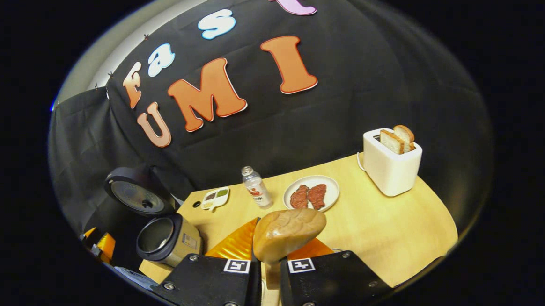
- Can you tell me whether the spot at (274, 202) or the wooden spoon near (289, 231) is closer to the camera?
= wooden spoon near (289, 231)
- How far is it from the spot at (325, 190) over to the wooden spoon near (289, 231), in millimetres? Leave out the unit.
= 448
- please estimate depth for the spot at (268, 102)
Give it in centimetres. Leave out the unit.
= 58.1
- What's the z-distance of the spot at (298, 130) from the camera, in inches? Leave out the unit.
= 24.7
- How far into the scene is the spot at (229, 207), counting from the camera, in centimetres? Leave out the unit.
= 59.3
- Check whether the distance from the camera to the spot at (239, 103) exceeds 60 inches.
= no
